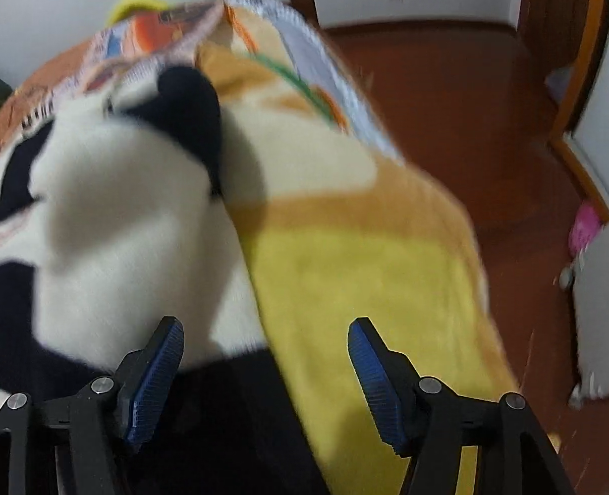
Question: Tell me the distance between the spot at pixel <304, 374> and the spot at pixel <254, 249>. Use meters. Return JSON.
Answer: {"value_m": 0.069}

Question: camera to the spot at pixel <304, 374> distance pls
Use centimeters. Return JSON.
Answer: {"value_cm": 14.2}

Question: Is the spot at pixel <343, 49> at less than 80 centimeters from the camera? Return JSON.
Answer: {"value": false}

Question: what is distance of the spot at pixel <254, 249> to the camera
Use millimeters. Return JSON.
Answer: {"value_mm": 161}

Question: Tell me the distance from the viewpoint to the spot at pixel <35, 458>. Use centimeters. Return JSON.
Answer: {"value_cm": 4.0}

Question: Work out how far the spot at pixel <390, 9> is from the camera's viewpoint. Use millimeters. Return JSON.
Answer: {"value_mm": 1223}

